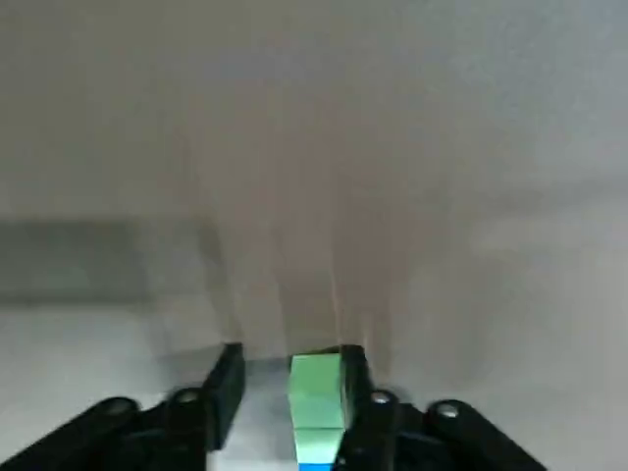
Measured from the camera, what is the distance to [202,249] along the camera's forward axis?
137 millimetres

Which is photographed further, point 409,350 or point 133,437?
point 409,350

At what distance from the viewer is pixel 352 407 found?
0.11m

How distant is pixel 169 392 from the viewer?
165 millimetres

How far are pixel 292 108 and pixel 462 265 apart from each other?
80mm

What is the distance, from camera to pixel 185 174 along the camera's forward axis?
0.13 m

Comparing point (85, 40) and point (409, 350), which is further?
point (409, 350)

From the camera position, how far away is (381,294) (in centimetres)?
14.2

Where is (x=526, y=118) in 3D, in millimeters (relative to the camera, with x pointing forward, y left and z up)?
(115, -64, 38)

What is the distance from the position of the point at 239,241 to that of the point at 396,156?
0.200ft

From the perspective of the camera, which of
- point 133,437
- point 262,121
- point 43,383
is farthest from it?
point 43,383

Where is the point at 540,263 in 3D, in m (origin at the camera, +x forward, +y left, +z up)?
(0.134, -0.080, -0.008)

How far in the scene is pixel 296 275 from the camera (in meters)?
0.14

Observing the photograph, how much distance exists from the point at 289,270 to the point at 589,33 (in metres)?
0.12

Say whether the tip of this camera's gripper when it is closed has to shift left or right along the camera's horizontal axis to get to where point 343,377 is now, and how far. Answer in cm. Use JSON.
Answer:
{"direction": "right", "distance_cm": 1.9}

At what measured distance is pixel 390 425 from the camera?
91 millimetres

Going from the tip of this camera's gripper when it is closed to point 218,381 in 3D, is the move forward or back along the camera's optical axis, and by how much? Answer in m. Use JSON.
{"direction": "back", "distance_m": 0.037}

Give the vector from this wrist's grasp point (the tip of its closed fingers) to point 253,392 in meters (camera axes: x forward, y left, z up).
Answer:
(0.007, 0.018, -0.015)

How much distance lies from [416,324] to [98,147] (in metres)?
0.13

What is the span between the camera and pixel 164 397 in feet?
0.55

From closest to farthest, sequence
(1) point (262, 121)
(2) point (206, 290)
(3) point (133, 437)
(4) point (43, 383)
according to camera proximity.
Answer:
1. (3) point (133, 437)
2. (1) point (262, 121)
3. (2) point (206, 290)
4. (4) point (43, 383)

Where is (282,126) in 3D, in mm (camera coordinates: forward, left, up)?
(119, 10, 36)

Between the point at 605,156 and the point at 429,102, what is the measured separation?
0.06 metres

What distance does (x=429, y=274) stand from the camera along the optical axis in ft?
0.45

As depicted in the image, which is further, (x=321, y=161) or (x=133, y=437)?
(x=321, y=161)

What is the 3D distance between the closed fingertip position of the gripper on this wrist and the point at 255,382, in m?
0.02

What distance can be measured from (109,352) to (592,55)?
199 mm
